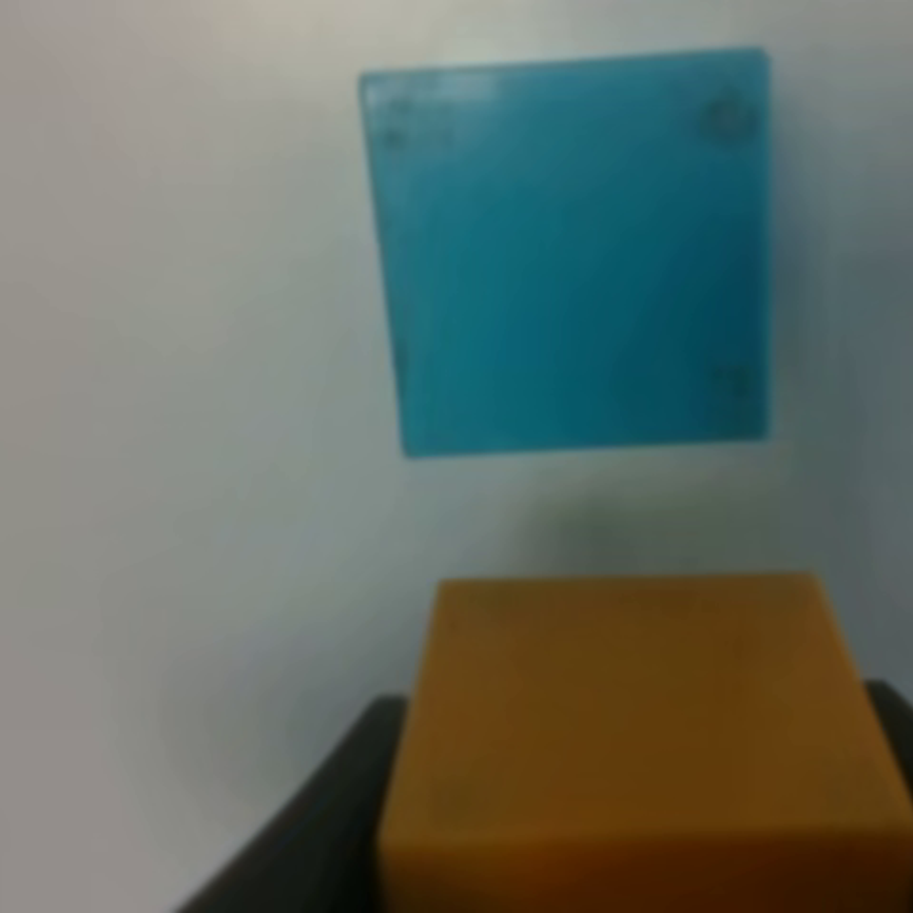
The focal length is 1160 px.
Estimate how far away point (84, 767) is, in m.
0.181
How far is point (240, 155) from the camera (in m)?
0.154
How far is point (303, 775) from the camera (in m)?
0.183
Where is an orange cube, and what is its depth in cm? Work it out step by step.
Location: (645, 752)
Edge pixels: (400, 743), (885, 743)
Apparent size = 885 - 400 = 485 px
Physical size ≈ 4.2 cm
Depth = focal length × physical size / apparent size = 1160 × 4.2 / 485 = 10.0 cm
